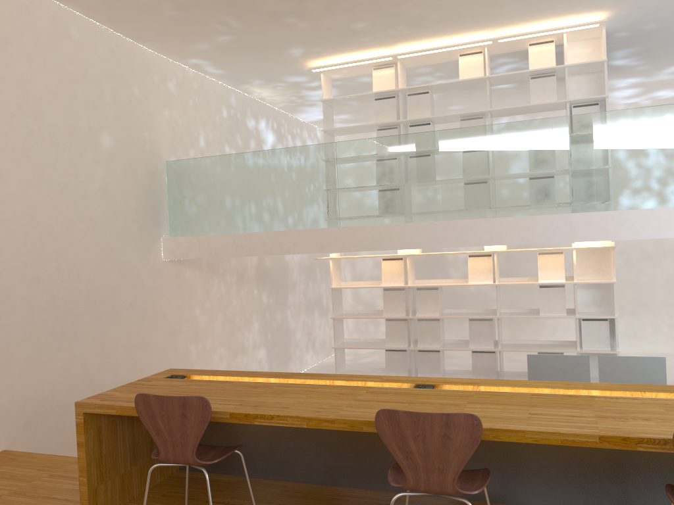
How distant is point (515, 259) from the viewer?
974cm

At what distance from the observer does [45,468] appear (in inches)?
143

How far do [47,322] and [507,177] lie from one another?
3766mm

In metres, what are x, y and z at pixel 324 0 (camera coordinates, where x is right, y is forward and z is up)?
(-0.11, 4.80, 2.08)

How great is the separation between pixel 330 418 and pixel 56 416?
120 inches

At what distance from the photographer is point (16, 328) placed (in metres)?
4.17

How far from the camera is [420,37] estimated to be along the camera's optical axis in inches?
225

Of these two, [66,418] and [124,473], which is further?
[66,418]

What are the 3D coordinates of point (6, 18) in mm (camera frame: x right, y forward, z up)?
(-2374, 4199, 1683)

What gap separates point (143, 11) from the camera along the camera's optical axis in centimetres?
491

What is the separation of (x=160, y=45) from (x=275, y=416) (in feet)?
14.4

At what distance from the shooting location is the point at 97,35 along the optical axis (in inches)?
199

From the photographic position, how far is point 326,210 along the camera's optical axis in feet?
17.3

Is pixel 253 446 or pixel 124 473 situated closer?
pixel 124 473

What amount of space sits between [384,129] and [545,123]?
6.88ft

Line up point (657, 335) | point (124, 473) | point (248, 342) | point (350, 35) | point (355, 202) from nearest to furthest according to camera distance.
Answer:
point (124, 473)
point (355, 202)
point (350, 35)
point (248, 342)
point (657, 335)

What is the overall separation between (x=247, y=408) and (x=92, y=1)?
3768mm

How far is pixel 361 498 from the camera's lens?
299cm

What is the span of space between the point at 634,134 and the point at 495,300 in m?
5.75

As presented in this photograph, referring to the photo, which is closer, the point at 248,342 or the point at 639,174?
the point at 639,174

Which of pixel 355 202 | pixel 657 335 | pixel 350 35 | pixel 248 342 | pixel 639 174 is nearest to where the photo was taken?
pixel 639 174

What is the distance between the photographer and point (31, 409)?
426 centimetres

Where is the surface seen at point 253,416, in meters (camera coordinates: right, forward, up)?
(-0.36, 2.49, -0.70)
